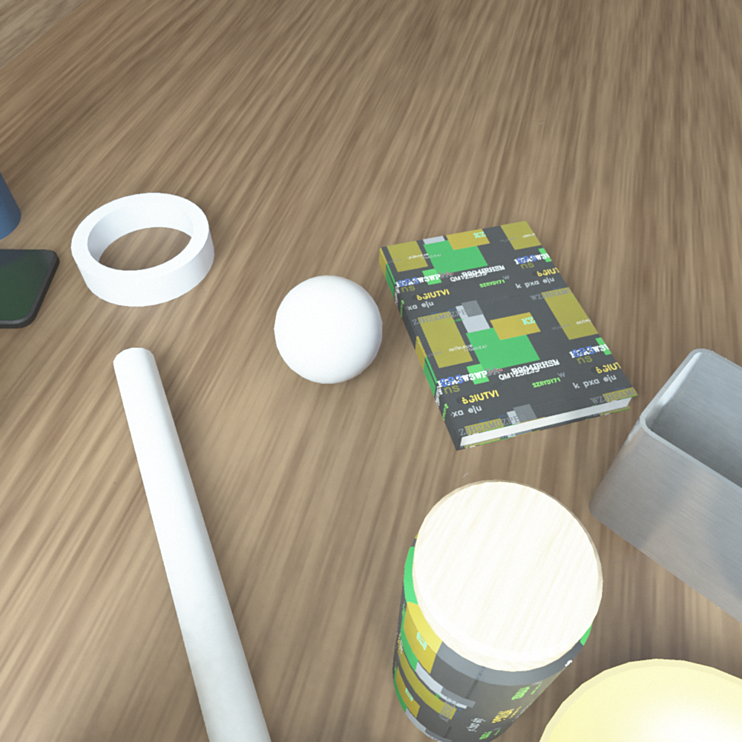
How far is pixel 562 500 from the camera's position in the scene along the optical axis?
1.236ft

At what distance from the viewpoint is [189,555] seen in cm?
32.9

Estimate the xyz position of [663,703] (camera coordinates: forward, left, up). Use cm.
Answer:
(29.7, -13.3, -15.0)

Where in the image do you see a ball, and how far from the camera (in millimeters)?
(328, 329), 377 millimeters

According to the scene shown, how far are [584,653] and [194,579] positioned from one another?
0.644ft

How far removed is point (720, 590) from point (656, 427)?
0.095 m

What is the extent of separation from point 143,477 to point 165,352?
0.354 ft

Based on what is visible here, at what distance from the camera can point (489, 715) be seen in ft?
0.779

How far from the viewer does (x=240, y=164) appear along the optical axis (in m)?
0.573

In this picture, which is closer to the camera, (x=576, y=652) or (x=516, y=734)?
(x=576, y=652)

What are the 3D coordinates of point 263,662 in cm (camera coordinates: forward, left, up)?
(32.2, 5.3, -14.3)

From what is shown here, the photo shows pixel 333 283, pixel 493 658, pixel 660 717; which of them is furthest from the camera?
pixel 333 283

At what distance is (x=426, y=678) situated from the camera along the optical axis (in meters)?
0.234

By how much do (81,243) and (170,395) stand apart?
14.3 cm

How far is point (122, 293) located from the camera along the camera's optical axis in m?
0.458

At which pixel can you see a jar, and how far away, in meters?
[491,608], 0.195 meters

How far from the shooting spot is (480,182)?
55.9cm

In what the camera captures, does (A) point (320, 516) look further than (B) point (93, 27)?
No

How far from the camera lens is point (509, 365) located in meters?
0.417
